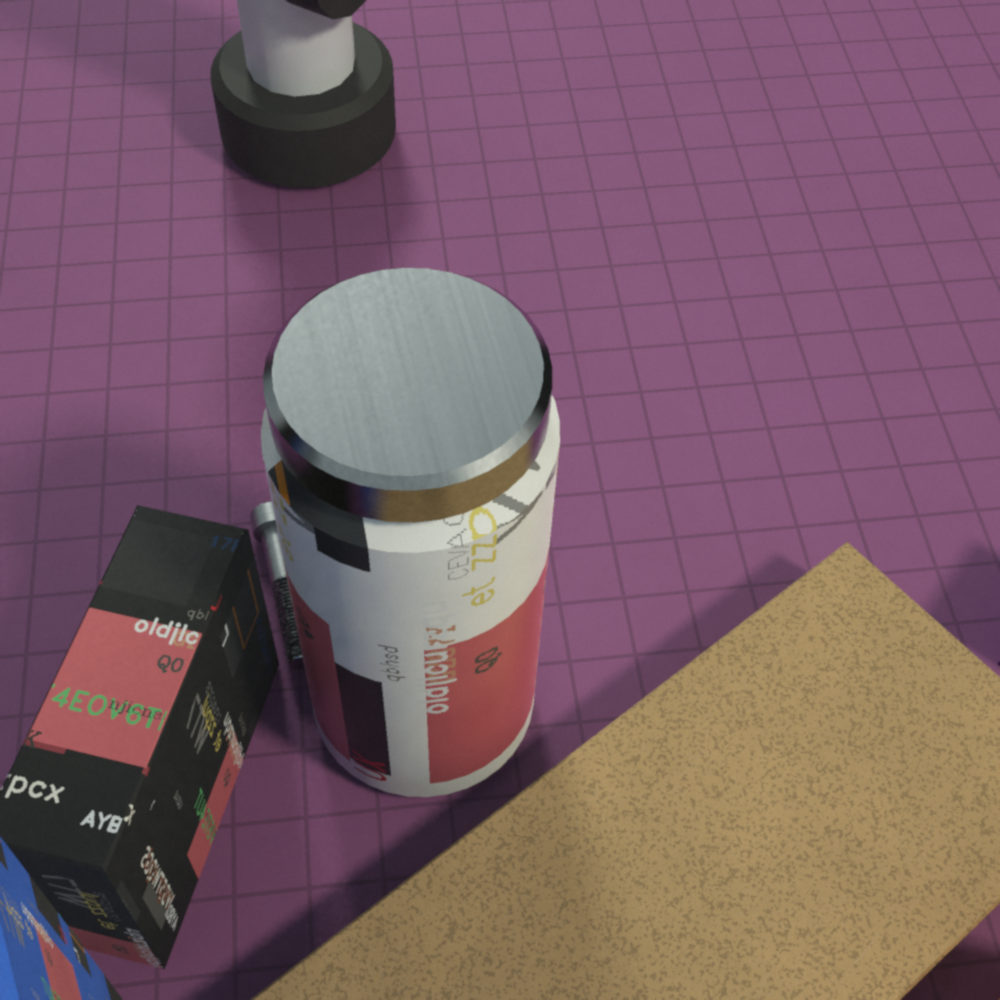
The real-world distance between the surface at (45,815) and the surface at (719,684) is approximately 18 centimeters.
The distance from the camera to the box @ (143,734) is 31 centimeters.
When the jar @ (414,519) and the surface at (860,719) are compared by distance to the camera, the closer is the jar @ (414,519).
